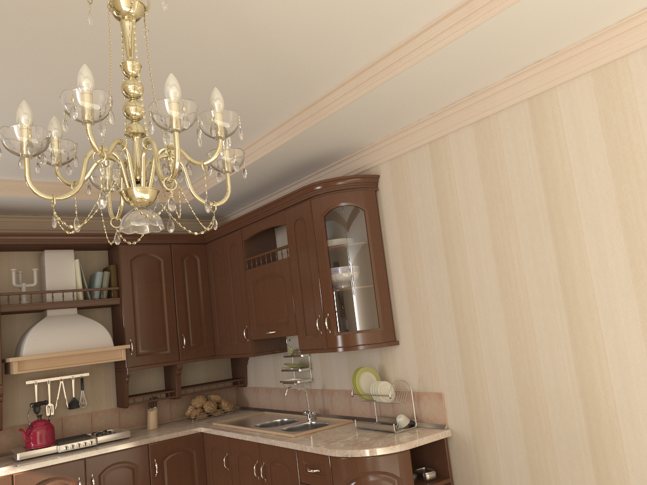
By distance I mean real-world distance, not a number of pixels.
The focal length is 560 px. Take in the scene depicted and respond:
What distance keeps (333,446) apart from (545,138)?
1821 mm

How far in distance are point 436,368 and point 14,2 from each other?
2508 mm

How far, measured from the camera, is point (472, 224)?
9.37 ft

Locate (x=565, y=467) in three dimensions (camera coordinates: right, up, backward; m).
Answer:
(1.06, -0.98, -2.46)

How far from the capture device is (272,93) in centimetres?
275

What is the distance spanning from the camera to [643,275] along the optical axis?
220 cm

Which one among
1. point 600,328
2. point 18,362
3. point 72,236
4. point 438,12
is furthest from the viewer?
point 72,236

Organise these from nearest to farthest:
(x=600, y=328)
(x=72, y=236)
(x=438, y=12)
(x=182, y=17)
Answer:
(x=182, y=17) → (x=438, y=12) → (x=600, y=328) → (x=72, y=236)

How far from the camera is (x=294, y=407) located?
4.14m

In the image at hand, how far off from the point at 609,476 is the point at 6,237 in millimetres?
3756

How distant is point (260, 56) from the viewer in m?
2.37

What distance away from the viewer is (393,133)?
325 cm

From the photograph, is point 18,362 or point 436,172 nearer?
point 436,172

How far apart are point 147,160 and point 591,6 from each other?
1.74 meters

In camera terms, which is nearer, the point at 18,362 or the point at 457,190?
the point at 457,190

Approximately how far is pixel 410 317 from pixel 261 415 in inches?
65.6

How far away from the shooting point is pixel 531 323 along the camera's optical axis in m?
2.59

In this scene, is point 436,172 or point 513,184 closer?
point 513,184

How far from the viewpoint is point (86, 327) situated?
396cm

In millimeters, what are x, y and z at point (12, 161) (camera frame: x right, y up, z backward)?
(-1818, 471, -3273)

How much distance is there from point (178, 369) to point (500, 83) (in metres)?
3.10

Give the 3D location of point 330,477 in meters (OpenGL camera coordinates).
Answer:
(0.04, -1.19, -2.82)

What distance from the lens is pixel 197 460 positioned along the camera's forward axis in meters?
3.97
